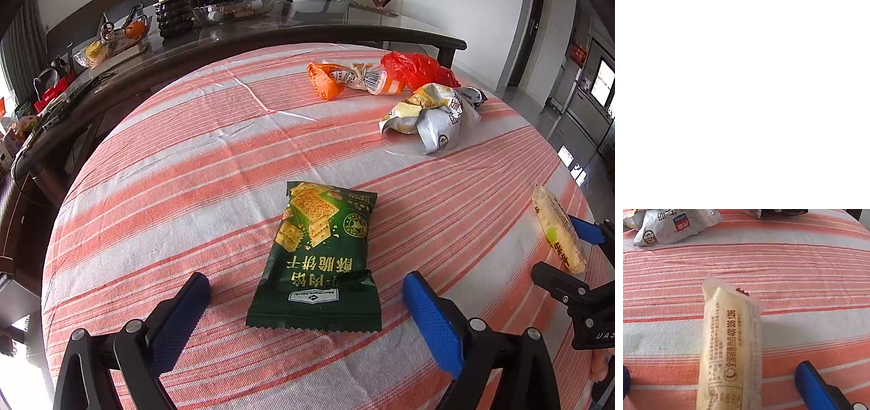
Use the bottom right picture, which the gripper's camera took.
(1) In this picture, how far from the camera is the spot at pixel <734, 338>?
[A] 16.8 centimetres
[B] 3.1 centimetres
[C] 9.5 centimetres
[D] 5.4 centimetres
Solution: C
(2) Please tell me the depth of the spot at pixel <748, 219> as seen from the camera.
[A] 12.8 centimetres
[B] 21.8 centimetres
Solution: B
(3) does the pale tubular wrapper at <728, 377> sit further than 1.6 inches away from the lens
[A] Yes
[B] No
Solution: A
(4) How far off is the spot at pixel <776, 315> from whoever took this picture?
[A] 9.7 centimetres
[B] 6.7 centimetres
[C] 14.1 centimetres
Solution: C
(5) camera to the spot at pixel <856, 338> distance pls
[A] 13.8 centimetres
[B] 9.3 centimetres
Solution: A
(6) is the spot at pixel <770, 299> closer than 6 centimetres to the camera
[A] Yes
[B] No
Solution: B
